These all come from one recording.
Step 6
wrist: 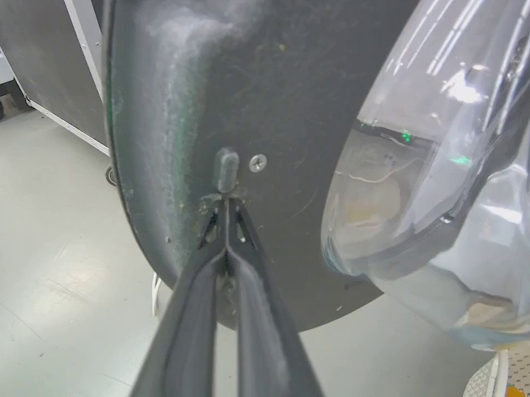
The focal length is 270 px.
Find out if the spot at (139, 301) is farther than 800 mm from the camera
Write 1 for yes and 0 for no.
0

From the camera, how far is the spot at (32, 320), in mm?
573

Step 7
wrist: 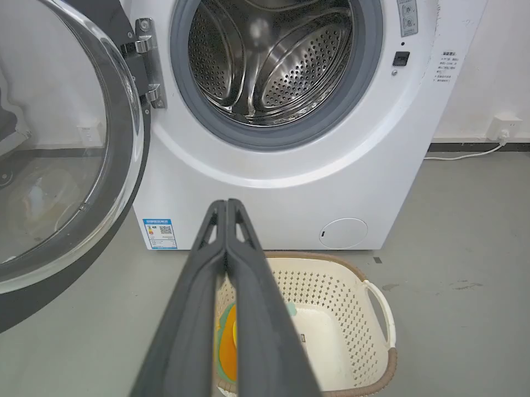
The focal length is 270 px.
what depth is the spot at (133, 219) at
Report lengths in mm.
804

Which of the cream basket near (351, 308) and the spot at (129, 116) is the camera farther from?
cream basket near (351, 308)

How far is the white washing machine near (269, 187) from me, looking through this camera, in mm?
575

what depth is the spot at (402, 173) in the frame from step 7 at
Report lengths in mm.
574

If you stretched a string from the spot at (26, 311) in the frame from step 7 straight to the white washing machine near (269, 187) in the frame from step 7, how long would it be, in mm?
443

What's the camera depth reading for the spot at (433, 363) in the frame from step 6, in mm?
525

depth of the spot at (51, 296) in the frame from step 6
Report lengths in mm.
619

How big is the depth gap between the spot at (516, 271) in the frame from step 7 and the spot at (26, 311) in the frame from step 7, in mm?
437

